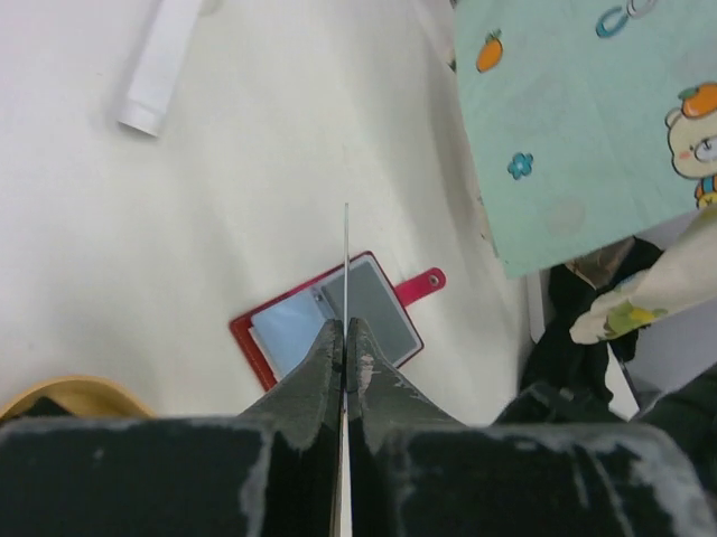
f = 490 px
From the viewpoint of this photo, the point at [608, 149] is 39.5 centimetres away.
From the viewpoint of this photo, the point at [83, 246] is 30.7 centimetres away.
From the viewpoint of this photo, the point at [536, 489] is 3.1 centimetres away.
